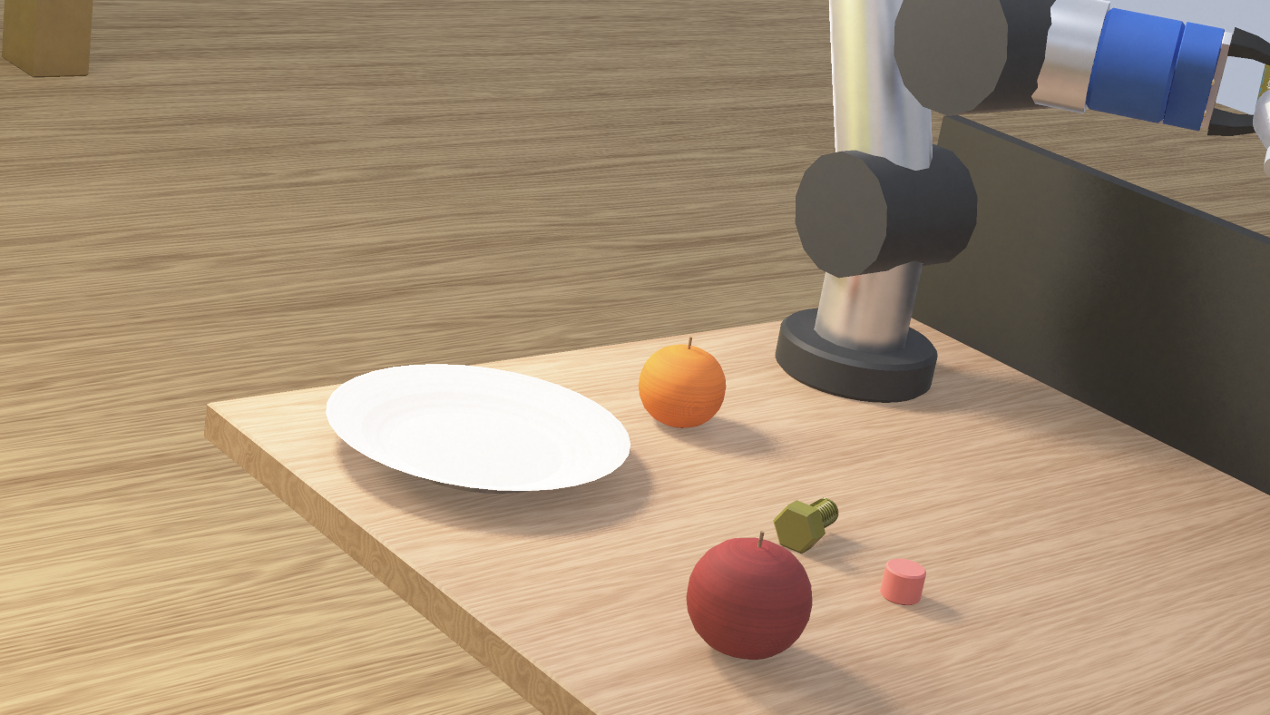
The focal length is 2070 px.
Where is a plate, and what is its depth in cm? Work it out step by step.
Pixel: (478, 428)
Edge pixels: (325, 412), (629, 446)
Size in pixels = √((629 - 325)² + (446 - 412)²) = 306 px
Real size ≈ 22.2 cm
Distance from the camera = focal length · real size / size in pixels = 2070 · 22.2 / 306 = 150.2 cm
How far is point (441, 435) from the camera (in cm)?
153.5
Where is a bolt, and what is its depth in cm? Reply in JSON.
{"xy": [805, 524], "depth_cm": 144.2}
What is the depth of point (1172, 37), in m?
1.44
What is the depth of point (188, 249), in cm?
369.1
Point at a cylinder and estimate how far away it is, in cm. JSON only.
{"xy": [903, 582], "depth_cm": 139.4}
